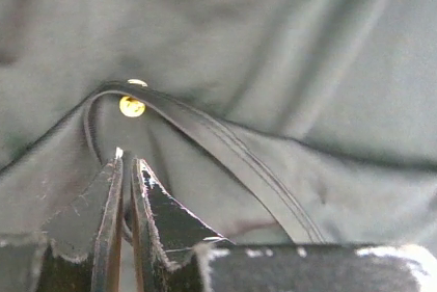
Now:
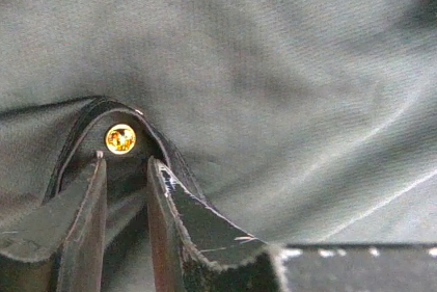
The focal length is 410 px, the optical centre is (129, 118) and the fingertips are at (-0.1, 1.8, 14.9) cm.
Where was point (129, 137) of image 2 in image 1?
[138, 101]
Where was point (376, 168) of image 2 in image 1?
[336, 26]
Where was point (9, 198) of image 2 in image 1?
[84, 181]
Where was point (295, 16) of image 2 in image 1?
out of view
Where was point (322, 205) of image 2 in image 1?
[310, 74]
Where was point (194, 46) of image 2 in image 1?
[153, 14]
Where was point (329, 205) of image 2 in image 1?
[315, 71]
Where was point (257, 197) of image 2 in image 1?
[261, 93]
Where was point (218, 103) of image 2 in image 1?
[193, 43]
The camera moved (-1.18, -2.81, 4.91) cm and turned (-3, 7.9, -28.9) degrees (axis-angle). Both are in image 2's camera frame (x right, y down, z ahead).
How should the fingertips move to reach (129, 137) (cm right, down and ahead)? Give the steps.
Same point in image 1: (138, 101)
Lens distortion: small
Corrected for the turn = (138, 101) rotated by (3, -7.9, 28.9) degrees = (96, 73)
Shift in y = 73 - 137 = -64 px
Pixels from centre = 73 - 118 = -45 px
Depth = (focal length * move down - pixels from centre * move ahead) / shift = (410 * (-2.81) - (-45) * 4.91) / (-64) = (-1152.1 - (-220.95)) / (-64) = -931.15 / (-64) = 14.5 cm
Right of the camera = (x - centre x) * depth / focal length = (129 - 129) * 14.5 / 410 = 0.0 cm
Down from the camera = (y - centre y) * depth / focal length = (137 - 118) * 14.5 / 410 = 0.7 cm
Offset = (right, down, depth) - fingertips = (0.0, 0.7, 14.5) - (-0.1, 1.8, 14.9) = (0.1, -1.1, -0.4) cm
Is that point where the fingertips would close? maybe
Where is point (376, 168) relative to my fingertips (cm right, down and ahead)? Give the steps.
Same point in image 1: (336, 26)
Lens distortion: small
Corrected for the turn = (336, 26) rotated by (3, -7.9, 28.9) degrees = (295, 103)
Shift in x = 295 - 376 = -81 px
Pixels from centre = 295 - 129 = 166 px
Depth = (focal length * move right - pixels from centre * move ahead) / shift = (410 * (-1.18) - 166 * 4.91) / (-81) = (-483.8 - 815.06) / (-81) = -1298.86 / (-81) = 16.0 cm
Right of the camera = (x - centre x) * depth / focal length = (376 - 129) * 16.0 / 410 = 9.6 cm
Down from the camera = (y - centre y) * depth / focal length = (168 - 118) * 16.0 / 410 = 2.0 cm
Offset = (right, down, depth) - fingertips = (9.6, 2.0, 16.0) - (-0.1, 1.8, 14.9) = (9.7, 0.2, 1.1) cm
Is that point where the fingertips would close? no
